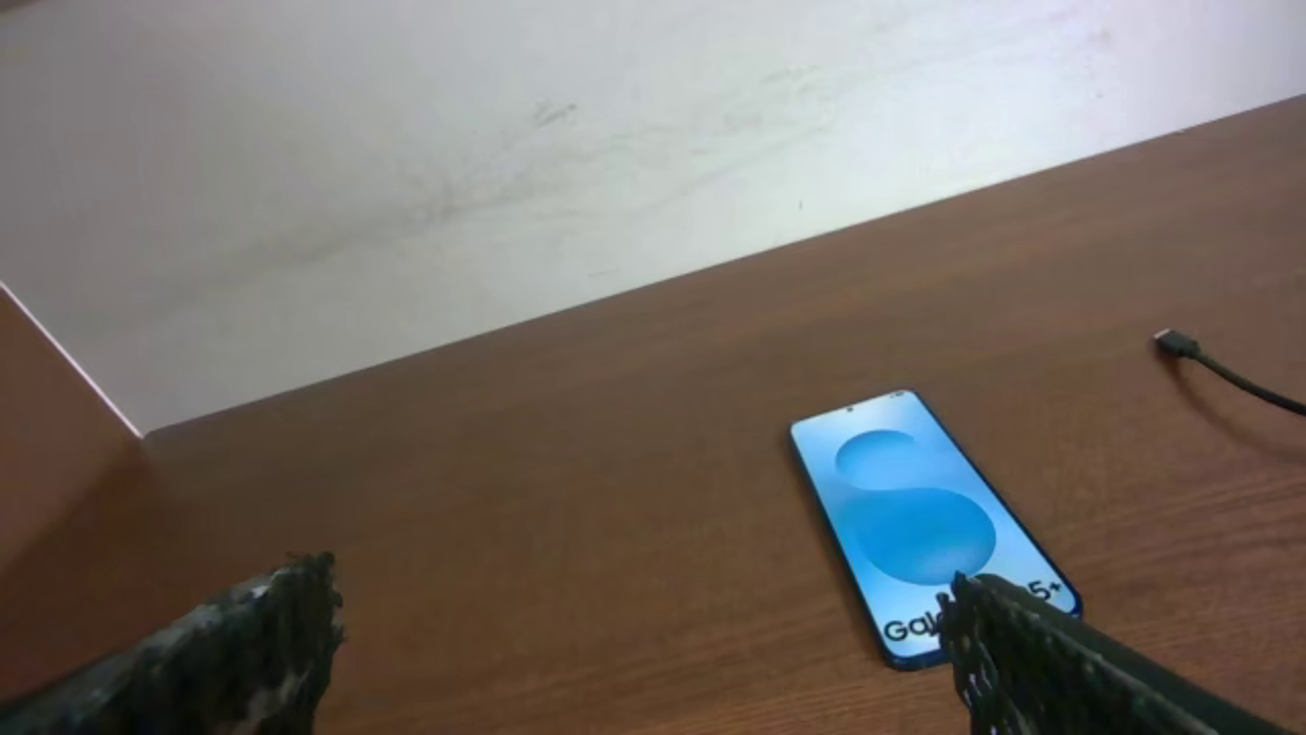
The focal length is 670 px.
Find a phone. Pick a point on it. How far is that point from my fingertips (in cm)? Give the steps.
Where the fingertips would meet: pixel (647, 603), depth ≈ 9.5 cm
Phone: pixel (927, 527), depth ≈ 29.2 cm
Ahead = object depth - fingertip depth = 29.2 - 9.5 = 19.7 cm
Right of the fingertips ≈ 12.2 cm
Down from the fingertips ≈ 3.7 cm
Straight-line distance = sqrt(ahead^2 + right^2 + down^2) = sqrt(19.7^2 + 12.2^2 + 3.7^2) = 23.5 cm
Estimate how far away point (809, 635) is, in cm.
27.4
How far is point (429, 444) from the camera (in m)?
0.50
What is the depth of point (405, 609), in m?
0.35
